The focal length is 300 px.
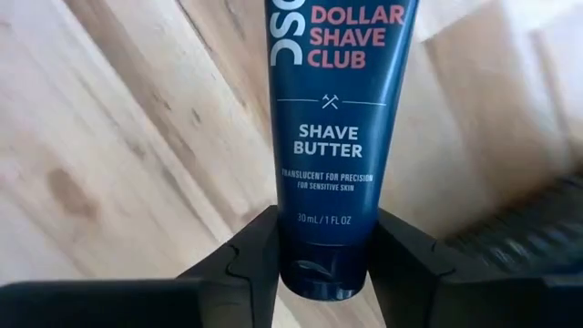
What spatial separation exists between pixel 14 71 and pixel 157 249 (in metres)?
0.108

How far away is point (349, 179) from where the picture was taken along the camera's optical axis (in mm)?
75

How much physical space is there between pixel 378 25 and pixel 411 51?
8.0 centimetres

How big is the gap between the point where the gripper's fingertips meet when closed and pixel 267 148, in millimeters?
52

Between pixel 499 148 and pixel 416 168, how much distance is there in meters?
0.042

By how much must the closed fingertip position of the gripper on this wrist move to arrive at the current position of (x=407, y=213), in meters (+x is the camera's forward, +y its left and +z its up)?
(0.047, -0.048, -0.008)

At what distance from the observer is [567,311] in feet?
0.118

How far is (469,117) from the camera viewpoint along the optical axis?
0.142 meters

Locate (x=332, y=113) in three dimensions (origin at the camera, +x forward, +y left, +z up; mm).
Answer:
(70, -8, 12)

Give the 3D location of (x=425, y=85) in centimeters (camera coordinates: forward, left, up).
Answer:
(13.7, -6.0, 3.7)

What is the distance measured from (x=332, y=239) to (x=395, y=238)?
17 mm

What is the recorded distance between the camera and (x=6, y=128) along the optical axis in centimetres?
14.3

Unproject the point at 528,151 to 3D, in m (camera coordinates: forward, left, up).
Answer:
(0.147, -0.116, 0.006)

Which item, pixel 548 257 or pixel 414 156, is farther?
pixel 414 156

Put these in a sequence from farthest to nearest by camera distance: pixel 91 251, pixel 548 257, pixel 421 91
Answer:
pixel 91 251, pixel 421 91, pixel 548 257

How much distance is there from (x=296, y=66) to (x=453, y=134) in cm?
10.8

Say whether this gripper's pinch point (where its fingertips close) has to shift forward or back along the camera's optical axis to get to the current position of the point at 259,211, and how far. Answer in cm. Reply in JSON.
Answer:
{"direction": "forward", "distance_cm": 4.7}

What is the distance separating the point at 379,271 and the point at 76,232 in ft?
0.532

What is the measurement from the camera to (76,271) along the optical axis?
0.546ft

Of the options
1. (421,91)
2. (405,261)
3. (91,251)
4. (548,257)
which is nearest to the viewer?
(405,261)

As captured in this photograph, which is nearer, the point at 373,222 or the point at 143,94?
the point at 373,222

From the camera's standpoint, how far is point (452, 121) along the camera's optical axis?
142 mm

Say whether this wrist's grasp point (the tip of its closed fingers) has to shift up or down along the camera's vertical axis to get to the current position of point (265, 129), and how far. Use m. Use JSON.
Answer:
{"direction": "up", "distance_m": 0.035}

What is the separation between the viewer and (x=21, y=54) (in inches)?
5.24

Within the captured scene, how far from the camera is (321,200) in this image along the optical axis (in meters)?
0.077

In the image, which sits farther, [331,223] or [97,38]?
[97,38]

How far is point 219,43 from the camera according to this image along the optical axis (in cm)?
13.2
